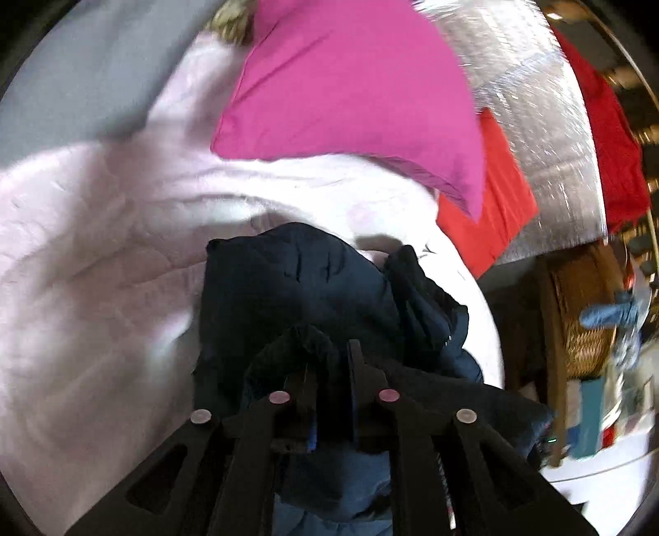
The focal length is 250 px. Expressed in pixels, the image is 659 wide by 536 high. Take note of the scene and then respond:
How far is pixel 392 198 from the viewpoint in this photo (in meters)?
0.29

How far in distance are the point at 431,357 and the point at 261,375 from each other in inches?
8.56

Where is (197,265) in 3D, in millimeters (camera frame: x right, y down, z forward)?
(-86, -11, 149)

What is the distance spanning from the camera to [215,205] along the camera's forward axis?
0.556 feet

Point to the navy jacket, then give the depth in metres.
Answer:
(301,289), 0.157 metres

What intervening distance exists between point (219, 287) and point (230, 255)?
2.0cm

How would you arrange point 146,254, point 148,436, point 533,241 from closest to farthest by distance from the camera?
point 148,436
point 146,254
point 533,241

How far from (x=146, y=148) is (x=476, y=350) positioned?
670 millimetres

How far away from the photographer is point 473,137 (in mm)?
206

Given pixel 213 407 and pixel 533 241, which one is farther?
pixel 533 241

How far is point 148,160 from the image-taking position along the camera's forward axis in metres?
0.15

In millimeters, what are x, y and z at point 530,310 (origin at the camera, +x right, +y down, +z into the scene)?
(957, 133, 917)

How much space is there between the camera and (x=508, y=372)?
835 mm

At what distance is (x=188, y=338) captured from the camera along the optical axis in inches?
5.35

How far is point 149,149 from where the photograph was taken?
15.1 cm

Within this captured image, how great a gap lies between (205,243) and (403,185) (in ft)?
0.80

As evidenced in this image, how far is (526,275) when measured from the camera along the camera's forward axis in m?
0.87

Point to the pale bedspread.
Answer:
(82, 248)

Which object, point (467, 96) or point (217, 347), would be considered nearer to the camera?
point (217, 347)
